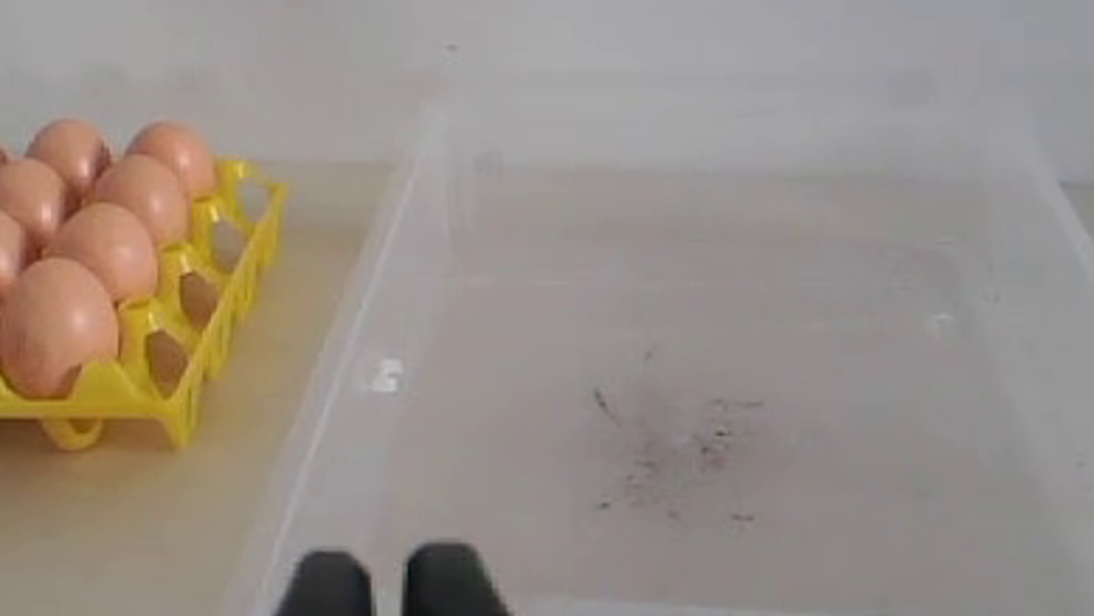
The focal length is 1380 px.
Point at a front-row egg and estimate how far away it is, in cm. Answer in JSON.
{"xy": [102, 237], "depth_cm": 56.2}
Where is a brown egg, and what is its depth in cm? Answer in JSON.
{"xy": [60, 322], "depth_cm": 52.3}
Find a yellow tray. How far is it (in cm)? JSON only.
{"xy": [116, 389], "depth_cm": 51.4}
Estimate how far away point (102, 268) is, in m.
0.555
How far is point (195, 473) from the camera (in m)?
0.507
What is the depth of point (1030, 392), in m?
0.514
